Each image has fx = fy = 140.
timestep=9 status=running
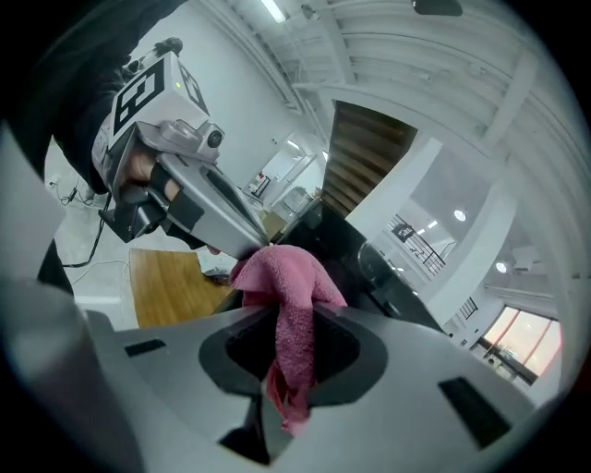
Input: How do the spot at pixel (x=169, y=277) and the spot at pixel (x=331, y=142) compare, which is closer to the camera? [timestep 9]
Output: The spot at pixel (x=169, y=277).
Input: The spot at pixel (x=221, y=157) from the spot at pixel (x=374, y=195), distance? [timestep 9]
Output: 3.01 m.
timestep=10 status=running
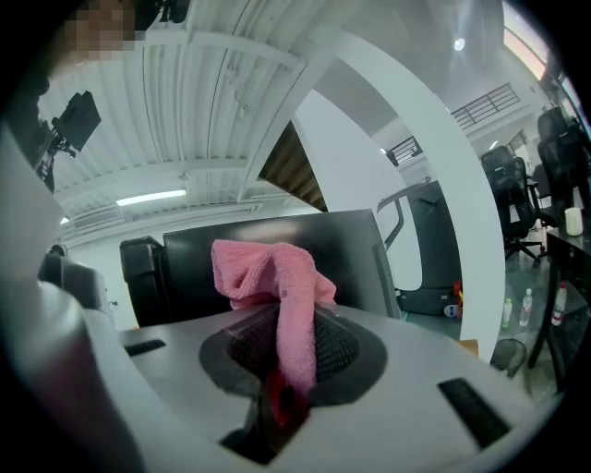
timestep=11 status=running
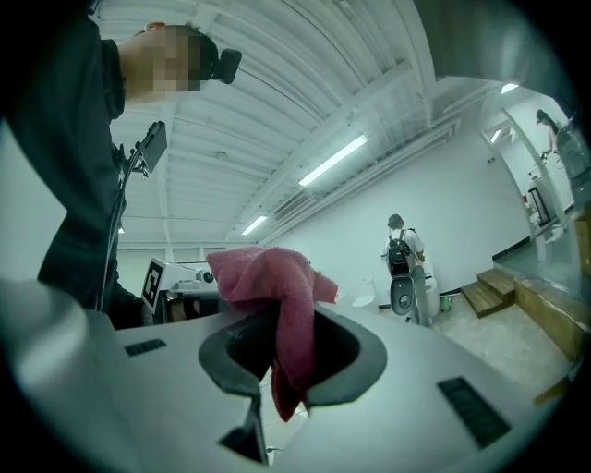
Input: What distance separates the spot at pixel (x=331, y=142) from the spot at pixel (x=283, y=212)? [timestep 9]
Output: 1.62 m.
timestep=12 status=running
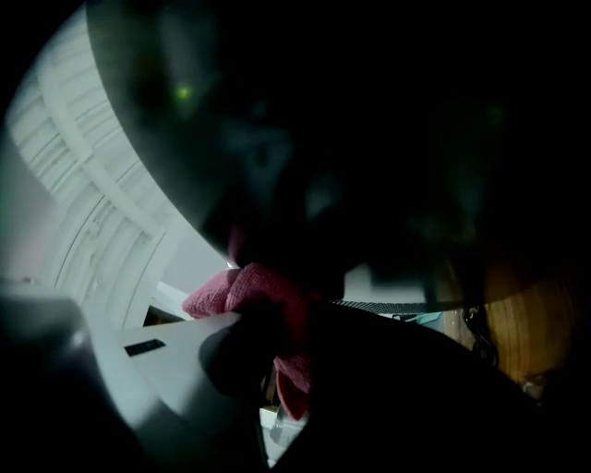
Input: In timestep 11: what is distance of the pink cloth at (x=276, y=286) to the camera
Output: 0.09 m.
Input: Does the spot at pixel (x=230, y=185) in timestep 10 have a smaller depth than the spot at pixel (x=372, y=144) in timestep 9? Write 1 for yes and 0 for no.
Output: 0
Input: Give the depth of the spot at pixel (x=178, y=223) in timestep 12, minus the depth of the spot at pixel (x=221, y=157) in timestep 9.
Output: -1.25 m.
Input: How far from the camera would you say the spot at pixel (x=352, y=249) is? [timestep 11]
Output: 2.92 m.
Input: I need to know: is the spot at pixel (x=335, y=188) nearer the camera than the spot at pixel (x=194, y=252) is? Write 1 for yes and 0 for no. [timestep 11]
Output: 1
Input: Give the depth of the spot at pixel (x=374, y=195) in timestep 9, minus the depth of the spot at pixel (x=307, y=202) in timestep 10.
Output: -2.00 m.
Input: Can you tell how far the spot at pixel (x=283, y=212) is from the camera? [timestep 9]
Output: 2.53 m.
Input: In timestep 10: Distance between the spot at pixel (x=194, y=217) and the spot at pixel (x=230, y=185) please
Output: 1.16 m.
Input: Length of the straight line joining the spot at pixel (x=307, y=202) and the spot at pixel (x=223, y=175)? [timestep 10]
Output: 1.85 m.
